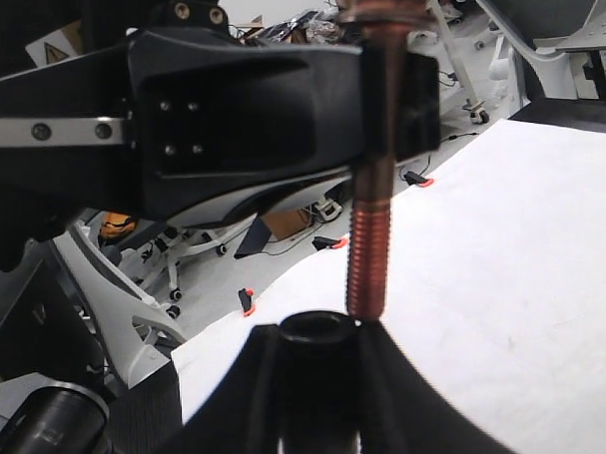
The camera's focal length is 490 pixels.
- Next: the point at (287, 132) or the point at (464, 273), which is closer to the camera? Tell me briefly.
- Closer: the point at (287, 132)
- Checking: how far is the short black cylindrical sleeve at (316, 400) from the point at (512, 17)? Tell me briefly.
- About 137.1 cm apart.
- ok so the short black cylindrical sleeve at (316, 400) and the point at (211, 177), which one is further away from the camera in this shot
Tell me briefly.
- The point at (211, 177), by depth.
- Find the distance between the point at (117, 179) and the camera. Tell me briefly.
- Depth: 16.4 cm.
- What's the length of the vector from the point at (464, 273) to the point at (399, 127)? Tell me briefly.
- Around 44.6 cm.
- How much more distant from the viewpoint is the point at (512, 17) than the point at (399, 127)? Tell me briefly.
- Looks like 112.1 cm.
